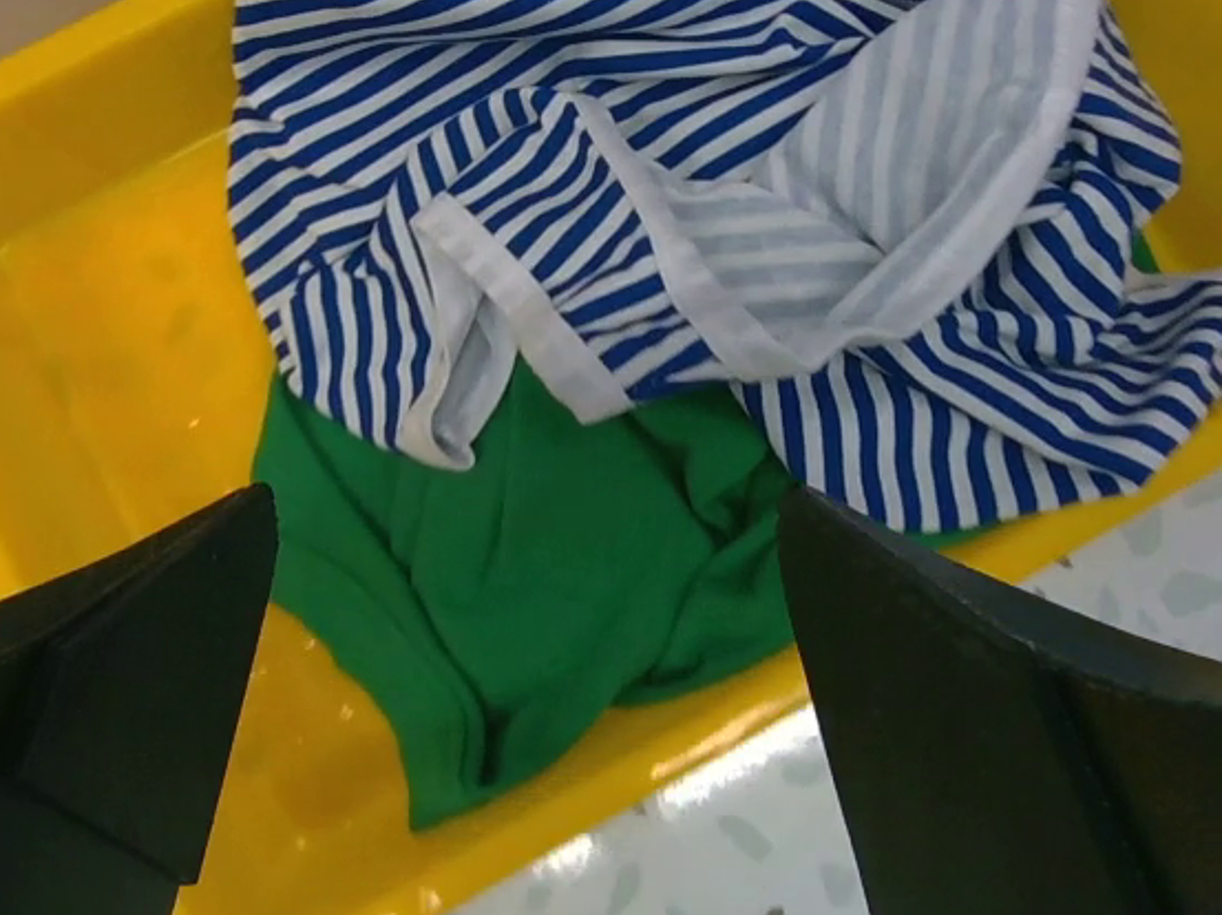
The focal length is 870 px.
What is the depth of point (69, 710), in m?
0.084
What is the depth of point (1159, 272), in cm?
27.4
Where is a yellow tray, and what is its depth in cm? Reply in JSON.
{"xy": [20, 235], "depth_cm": 26.9}
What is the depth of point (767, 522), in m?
0.233
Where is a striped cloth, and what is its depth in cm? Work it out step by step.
Location: (650, 127)
Edges: (230, 196), (1165, 196)
Apparent size = 1165 - 230 = 935 px
Real size ≈ 25.9 cm
Distance = focal length · real size / apparent size = 870 · 25.9 / 935 = 24.1 cm
